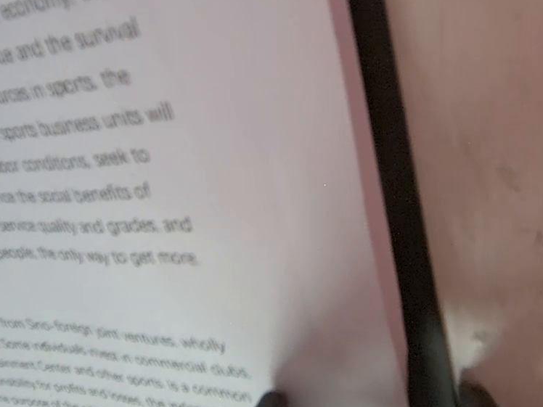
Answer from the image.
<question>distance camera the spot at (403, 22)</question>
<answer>0.062 m</answer>
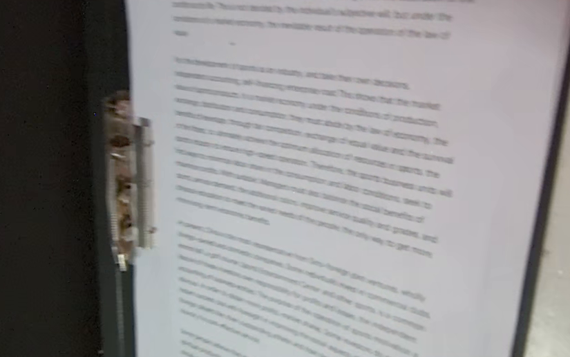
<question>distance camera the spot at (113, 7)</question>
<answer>0.265 m</answer>
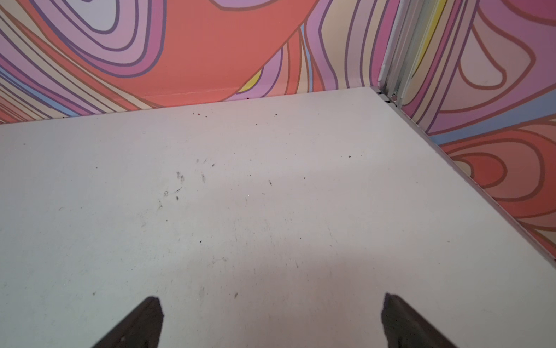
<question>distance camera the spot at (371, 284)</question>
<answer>0.181 m</answer>
